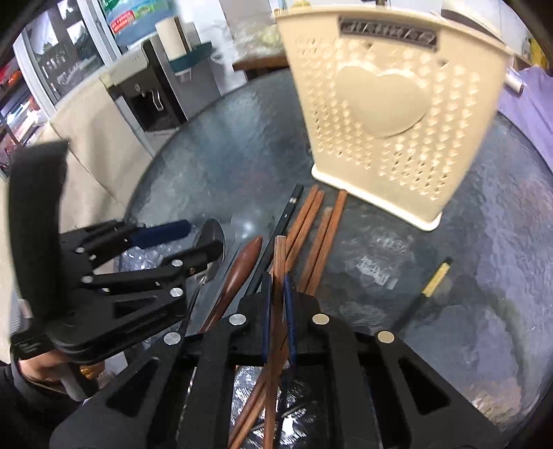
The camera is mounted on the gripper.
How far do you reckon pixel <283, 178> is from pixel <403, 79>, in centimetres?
15.5 cm
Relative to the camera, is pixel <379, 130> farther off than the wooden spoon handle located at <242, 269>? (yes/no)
No
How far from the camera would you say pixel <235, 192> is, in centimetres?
22.2 cm
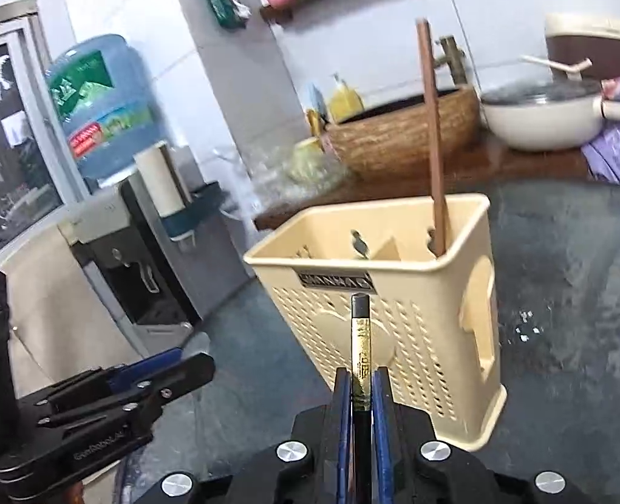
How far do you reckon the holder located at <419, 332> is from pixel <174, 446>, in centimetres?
30.1 cm
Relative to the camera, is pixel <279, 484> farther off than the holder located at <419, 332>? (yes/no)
No
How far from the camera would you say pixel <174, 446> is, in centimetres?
33.4 cm
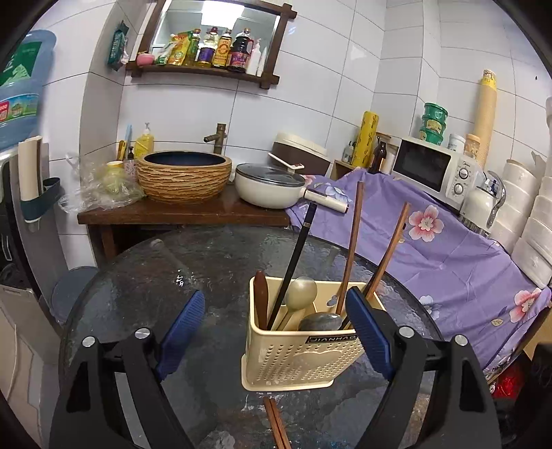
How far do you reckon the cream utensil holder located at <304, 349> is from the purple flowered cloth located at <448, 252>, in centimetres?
74.9 cm
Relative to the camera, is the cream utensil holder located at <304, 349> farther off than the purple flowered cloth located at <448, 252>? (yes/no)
No
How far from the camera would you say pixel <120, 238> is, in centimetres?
64.6 cm
